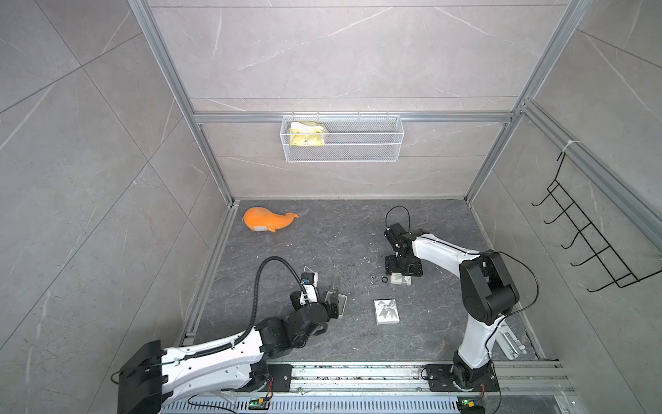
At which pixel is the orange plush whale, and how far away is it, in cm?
(260, 219), 105.6 cm
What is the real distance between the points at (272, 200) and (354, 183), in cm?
41.0
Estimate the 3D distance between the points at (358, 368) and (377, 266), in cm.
36.2
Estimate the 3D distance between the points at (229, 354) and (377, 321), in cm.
48.6
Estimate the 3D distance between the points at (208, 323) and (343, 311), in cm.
46.6
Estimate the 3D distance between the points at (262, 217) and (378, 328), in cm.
62.8
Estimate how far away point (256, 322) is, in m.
0.561
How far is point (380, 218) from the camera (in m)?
1.151
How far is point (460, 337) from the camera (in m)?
0.826
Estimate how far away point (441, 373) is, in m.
0.752
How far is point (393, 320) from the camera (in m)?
0.831
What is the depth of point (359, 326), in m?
0.850
